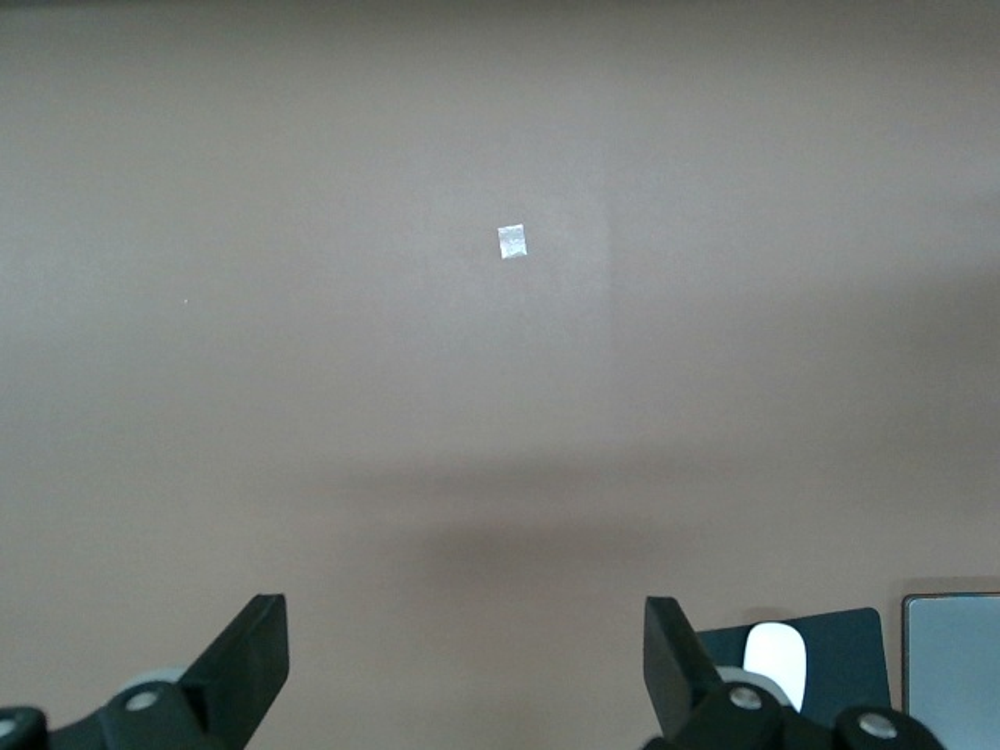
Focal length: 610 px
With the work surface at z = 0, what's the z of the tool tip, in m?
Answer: 0.428 m
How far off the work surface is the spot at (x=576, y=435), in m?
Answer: 0.000 m
